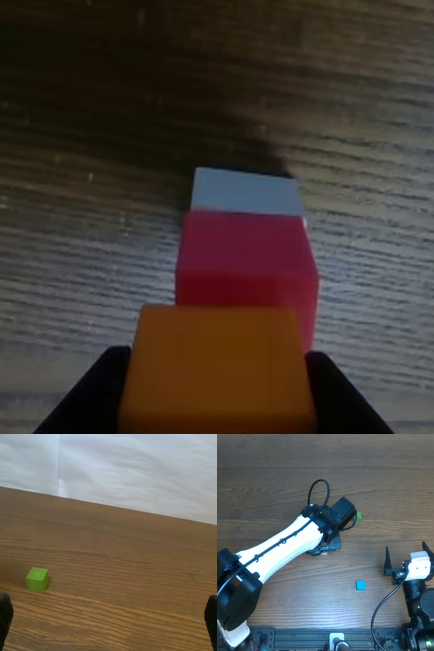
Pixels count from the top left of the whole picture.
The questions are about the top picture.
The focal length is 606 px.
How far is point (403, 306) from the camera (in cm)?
16.7
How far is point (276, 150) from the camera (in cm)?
15.4
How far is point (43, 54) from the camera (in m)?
0.148
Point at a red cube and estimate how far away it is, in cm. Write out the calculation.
Position in the image: (250, 275)
Endpoints: (178, 271), (317, 284)
Apparent size = √((317 - 178)² + (284 - 271)²) = 140 px
Real size ≈ 2.5 cm
Depth = focal length · real size / apparent size = 606 · 2.5 / 140 = 10.8 cm
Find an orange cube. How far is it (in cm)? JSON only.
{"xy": [213, 384], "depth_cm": 8.1}
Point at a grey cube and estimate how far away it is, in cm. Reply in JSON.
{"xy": [250, 192], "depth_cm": 14.4}
